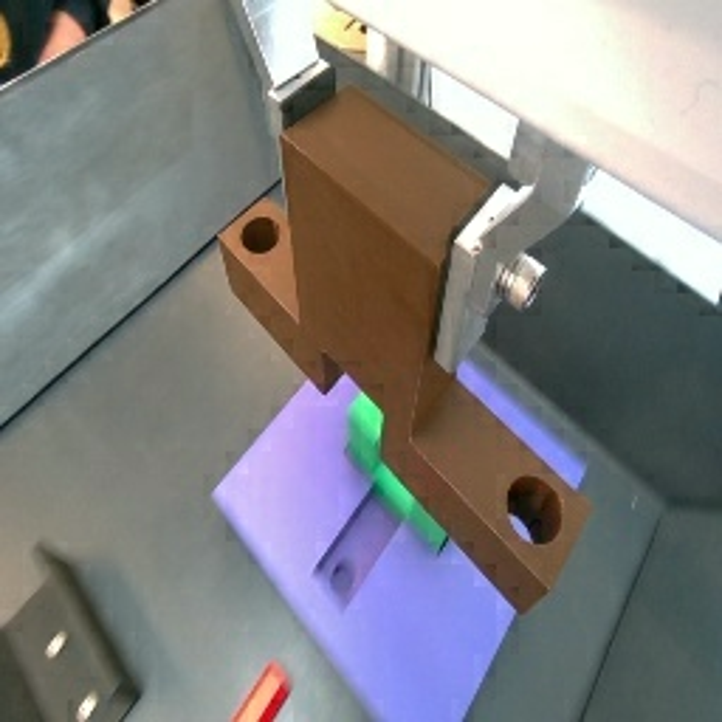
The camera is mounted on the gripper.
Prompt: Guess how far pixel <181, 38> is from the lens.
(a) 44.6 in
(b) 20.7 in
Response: b

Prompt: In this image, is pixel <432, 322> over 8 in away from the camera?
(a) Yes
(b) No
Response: b

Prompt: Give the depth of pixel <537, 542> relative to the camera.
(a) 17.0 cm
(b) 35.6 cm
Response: a

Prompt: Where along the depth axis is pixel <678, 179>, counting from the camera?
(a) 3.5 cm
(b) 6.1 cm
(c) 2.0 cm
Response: b

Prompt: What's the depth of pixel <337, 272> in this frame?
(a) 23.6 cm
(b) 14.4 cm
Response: b

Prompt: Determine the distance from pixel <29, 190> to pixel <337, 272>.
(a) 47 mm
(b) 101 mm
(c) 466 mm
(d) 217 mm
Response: c

